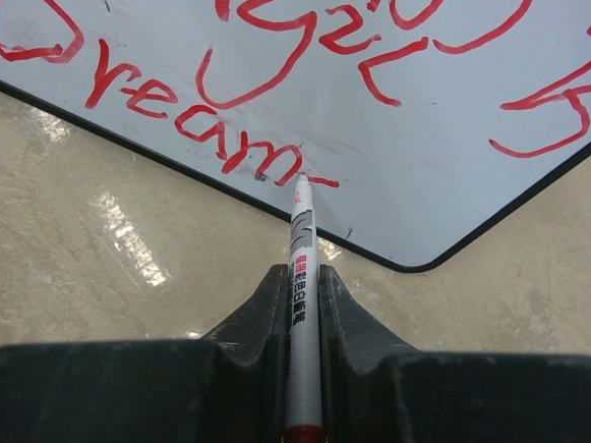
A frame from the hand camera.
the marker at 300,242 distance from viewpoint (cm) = 14.8
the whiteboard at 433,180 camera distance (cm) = 21.3
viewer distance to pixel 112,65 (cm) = 17.7
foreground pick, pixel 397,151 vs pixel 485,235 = pixel 397,151
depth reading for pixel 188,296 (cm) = 22.6
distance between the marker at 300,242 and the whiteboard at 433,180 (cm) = 10.1
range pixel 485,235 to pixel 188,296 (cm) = 18.5
